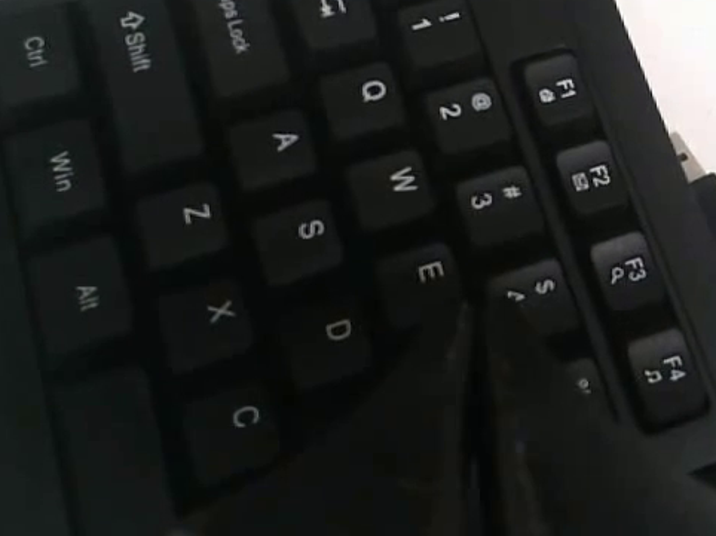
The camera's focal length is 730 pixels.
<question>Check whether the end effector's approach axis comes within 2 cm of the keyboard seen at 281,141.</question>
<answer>No</answer>
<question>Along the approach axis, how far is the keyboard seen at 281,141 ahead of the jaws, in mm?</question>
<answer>34</answer>
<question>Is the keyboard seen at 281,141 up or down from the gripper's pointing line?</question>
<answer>up</answer>
